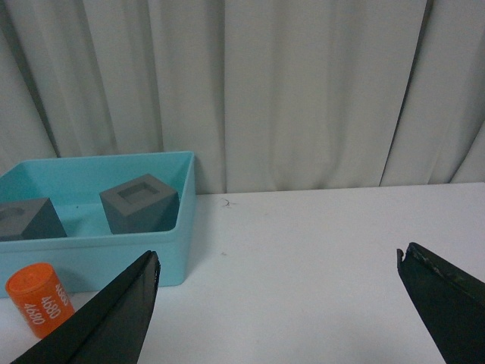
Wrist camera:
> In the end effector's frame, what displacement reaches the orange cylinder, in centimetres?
23.2 to the left, 18.5 down, 14.6 forward
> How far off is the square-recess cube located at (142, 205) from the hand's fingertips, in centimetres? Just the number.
37.8
